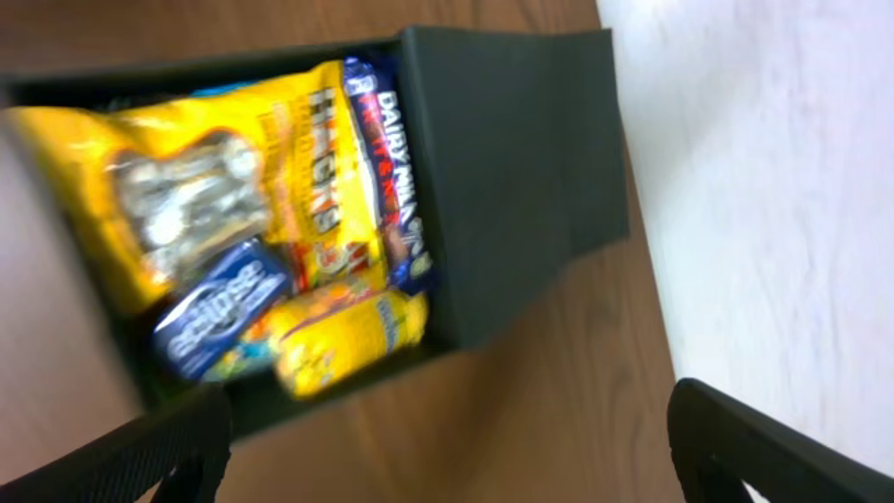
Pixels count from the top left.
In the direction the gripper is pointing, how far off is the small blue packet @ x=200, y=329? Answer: 5.3 inches more.
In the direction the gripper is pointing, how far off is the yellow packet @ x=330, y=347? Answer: 5.5 inches more.
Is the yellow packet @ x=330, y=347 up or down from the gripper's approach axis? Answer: To aim directly at the yellow packet @ x=330, y=347, the end effector must shift, in its own frame, down.
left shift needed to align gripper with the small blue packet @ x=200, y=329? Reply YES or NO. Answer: YES
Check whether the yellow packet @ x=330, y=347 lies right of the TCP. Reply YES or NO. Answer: NO
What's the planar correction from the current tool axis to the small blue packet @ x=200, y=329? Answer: The gripper should go 5.3 inches to the left and 2.8 inches down.
